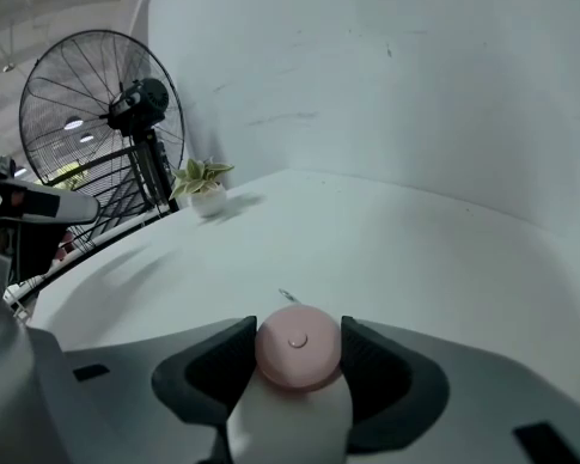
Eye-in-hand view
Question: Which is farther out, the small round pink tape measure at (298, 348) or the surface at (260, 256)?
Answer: I'd go with the surface at (260, 256).

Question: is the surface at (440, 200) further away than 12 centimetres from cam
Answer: yes

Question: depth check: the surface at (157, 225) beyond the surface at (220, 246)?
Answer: yes

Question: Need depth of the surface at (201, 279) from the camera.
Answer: The camera is 16.2 centimetres from the surface at (201, 279).

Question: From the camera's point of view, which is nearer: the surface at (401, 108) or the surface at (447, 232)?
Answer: The surface at (447, 232) is closer to the camera.

